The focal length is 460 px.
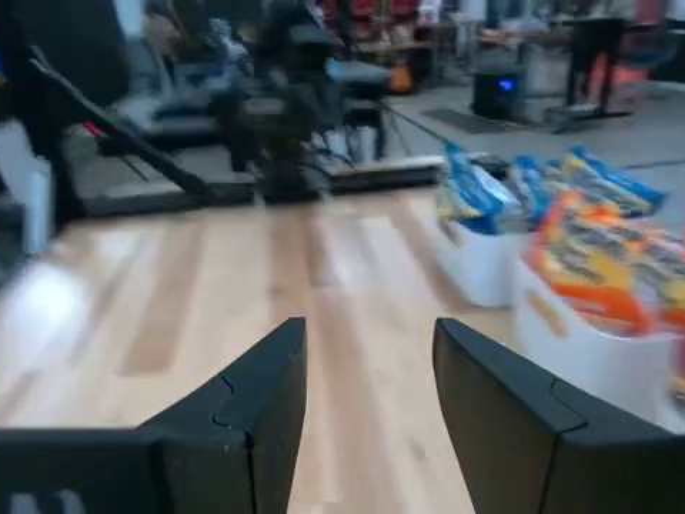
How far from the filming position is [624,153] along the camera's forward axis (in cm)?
306.9

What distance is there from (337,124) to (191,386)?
0.331m

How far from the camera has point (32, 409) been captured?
348mm

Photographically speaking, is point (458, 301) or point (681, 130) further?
point (681, 130)

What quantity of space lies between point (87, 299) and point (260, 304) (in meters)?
0.191

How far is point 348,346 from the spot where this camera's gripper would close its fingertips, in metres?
0.306

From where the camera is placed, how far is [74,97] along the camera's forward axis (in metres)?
0.665

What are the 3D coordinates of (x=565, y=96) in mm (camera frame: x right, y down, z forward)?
(1954, -1405, 4073)

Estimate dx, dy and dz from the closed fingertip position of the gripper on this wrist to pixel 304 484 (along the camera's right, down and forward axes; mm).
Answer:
(-32, 125, 180)

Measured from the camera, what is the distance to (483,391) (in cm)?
7.8

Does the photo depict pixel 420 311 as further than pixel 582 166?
No

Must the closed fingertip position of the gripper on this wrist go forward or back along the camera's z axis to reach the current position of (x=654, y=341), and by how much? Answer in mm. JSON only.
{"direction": "forward", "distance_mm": 177}

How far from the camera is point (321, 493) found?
283mm

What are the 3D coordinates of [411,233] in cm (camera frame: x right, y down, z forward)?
(9.0, -3.1, 60.7)

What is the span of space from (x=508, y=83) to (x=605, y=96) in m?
0.822

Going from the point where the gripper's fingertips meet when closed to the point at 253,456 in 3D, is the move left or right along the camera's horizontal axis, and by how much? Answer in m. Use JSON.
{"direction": "left", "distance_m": 0.019}

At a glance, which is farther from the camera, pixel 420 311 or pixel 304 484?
pixel 420 311

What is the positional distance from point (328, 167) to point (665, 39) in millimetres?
4627

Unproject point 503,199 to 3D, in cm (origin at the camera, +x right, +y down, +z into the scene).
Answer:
(15.0, -5.4, 43.4)

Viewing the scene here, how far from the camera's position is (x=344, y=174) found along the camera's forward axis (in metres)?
0.776

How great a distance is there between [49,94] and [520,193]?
643 mm

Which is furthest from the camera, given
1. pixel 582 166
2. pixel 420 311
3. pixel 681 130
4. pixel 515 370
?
pixel 681 130

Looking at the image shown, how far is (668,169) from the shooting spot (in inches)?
110.74

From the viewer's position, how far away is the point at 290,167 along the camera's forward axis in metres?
0.720

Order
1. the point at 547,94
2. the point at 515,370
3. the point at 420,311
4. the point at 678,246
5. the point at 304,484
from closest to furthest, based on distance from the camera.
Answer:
the point at 515,370 < the point at 304,484 < the point at 678,246 < the point at 420,311 < the point at 547,94

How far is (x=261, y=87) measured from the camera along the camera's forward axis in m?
0.558

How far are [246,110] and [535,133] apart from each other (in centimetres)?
353.2
